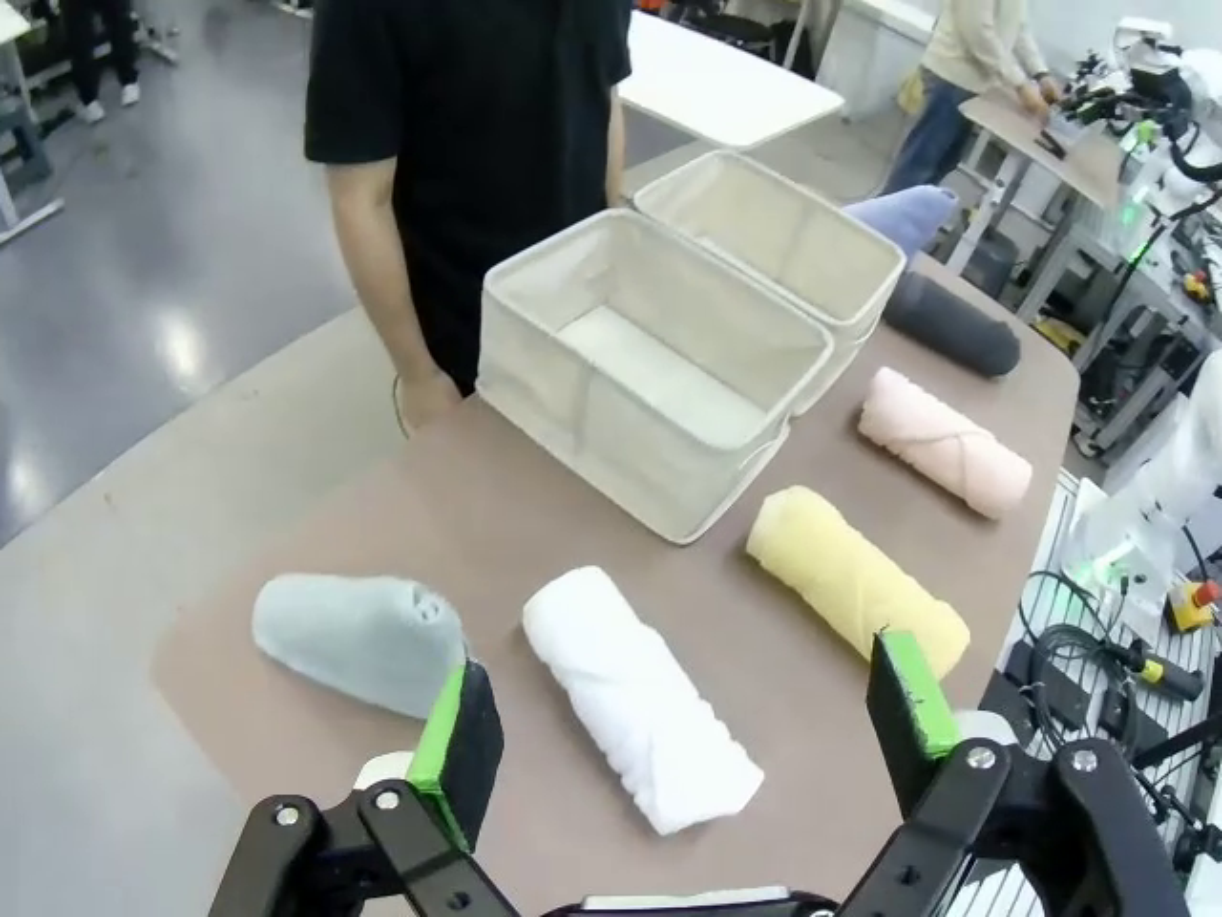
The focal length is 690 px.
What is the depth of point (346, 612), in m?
0.404
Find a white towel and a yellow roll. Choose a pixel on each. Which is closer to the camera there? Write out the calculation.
White towel: pixel (680, 765), depth ≈ 44.5 cm
Yellow roll: pixel (804, 543), depth ≈ 57.8 cm
Comparison: 44.5 < 57.8
Closer: white towel
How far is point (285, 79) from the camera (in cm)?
288.7
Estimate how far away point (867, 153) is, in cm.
325.7
